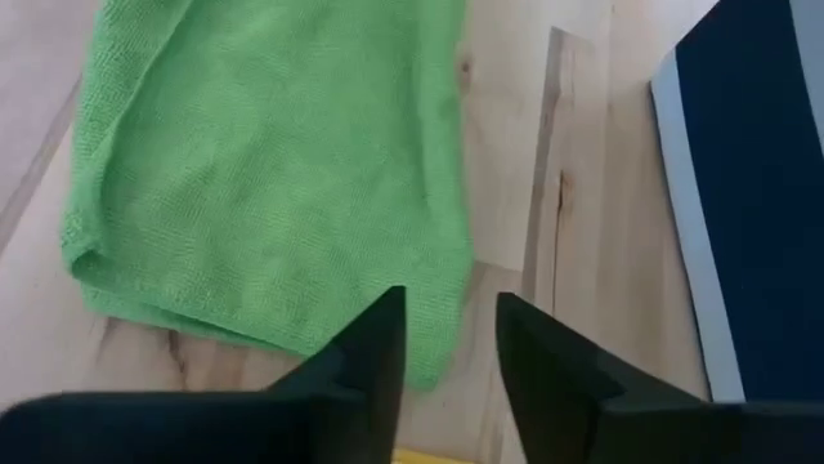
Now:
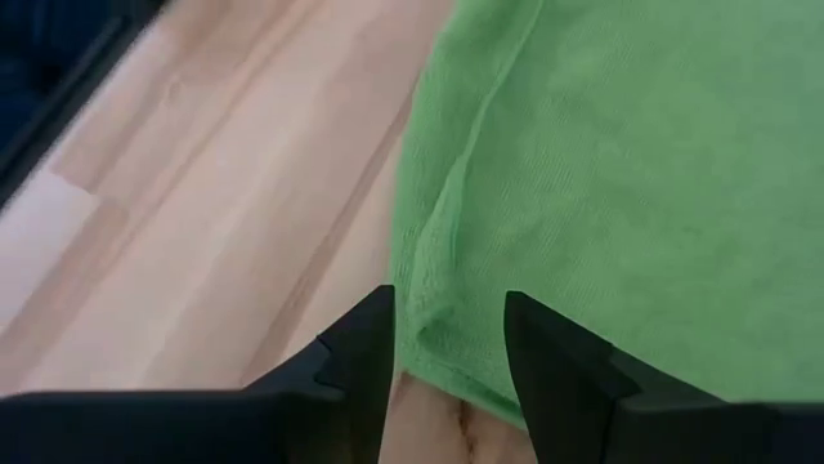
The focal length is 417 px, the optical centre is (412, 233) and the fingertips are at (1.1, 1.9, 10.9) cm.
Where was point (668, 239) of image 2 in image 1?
[330, 173]
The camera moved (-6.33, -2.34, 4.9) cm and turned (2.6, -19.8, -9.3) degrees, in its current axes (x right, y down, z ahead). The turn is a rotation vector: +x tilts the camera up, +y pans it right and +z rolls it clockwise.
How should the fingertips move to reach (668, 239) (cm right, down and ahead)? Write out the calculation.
In image 1: (330, 173)
Lens distortion: small
Corrected for the turn = (330, 173) rotated by (-2.6, 19.8, 9.3) degrees = (484, 192)
Parallax in x = 484 − 668 = -184 px
Pixels from centre = 484 − 412 = 72 px
Depth = (focal length × move right − pixels from centre × move ahead) / parallax = (417 × (-6.33) − 72 × 4.9) / (-184) = (-2639.61 − 352.8) / (-184) = -2992.41 / (-184) = 16.3 cm
Right of the camera ≈ 10.2 cm
Down from the camera ≈ 0.2 cm
Offset = (right, down, depth) − fingertips = (10.2, 0.2, 16.3) − (1.1, 1.9, 10.9) = (9.1, -1.7, 5.4) cm
Between the fingers? no
